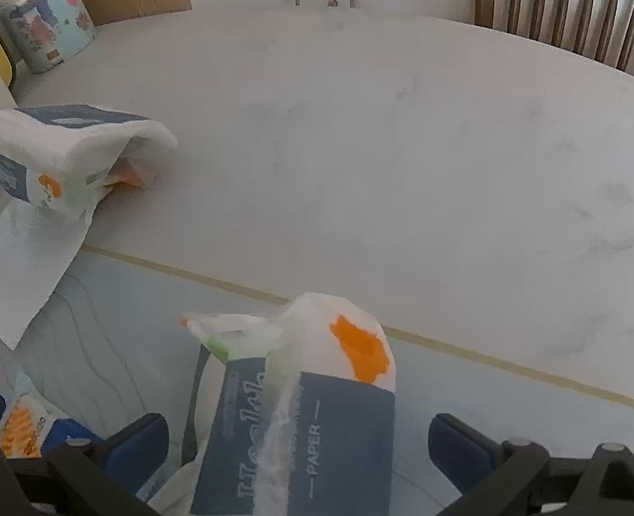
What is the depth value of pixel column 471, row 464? ~9.7 centimeters
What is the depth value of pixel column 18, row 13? ~34.7 centimeters
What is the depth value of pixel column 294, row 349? ~12.9 centimeters
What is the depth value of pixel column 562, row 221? ~21.2 centimeters
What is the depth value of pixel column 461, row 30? ~33.7 centimeters
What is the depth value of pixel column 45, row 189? ~19.9 centimeters
